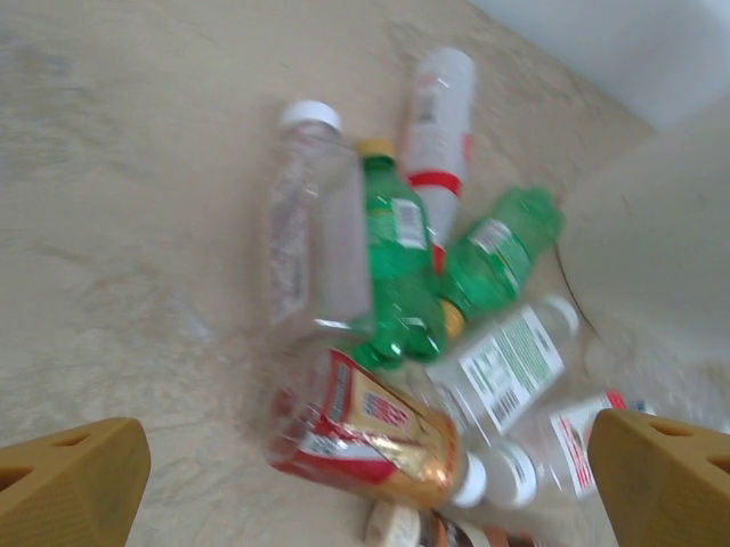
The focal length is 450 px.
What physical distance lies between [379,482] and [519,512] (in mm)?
162

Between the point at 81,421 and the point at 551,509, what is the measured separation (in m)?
0.322

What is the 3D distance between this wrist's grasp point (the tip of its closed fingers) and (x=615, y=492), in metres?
0.050

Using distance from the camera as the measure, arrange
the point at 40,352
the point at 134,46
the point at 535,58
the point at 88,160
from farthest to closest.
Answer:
the point at 535,58, the point at 134,46, the point at 88,160, the point at 40,352

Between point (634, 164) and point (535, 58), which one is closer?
point (634, 164)

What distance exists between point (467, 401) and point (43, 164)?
0.278 metres

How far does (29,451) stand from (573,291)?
17.98 inches

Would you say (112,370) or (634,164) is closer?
(112,370)

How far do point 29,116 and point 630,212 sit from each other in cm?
45.0

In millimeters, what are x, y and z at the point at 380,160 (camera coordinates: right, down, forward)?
(14, -78, 313)

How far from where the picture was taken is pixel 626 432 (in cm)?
8.0

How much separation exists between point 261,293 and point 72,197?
0.379 ft

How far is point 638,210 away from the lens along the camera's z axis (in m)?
0.385

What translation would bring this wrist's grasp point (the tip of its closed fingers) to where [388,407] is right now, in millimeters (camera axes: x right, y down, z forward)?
(13, 35, 130)

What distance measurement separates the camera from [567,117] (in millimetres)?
590

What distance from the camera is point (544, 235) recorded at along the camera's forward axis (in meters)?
0.353

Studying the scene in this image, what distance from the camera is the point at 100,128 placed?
0.856ft

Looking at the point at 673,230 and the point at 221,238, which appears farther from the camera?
the point at 673,230

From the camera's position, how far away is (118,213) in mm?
249

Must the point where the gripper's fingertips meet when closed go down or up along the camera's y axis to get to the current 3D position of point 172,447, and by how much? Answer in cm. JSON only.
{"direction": "down", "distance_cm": 5.4}

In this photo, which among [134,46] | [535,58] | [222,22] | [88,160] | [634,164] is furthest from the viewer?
[535,58]

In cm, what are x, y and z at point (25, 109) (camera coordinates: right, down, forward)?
(-18.5, -8.9, 24.3)

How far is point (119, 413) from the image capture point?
0.706ft

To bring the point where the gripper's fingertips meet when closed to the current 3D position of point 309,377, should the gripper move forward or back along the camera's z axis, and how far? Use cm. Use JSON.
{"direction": "forward", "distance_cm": 12.1}

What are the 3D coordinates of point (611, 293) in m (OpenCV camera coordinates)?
(0.236, 0.021, 0.414)

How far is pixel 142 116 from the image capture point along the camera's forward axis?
27.7cm

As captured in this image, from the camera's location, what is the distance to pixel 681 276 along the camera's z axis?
362mm
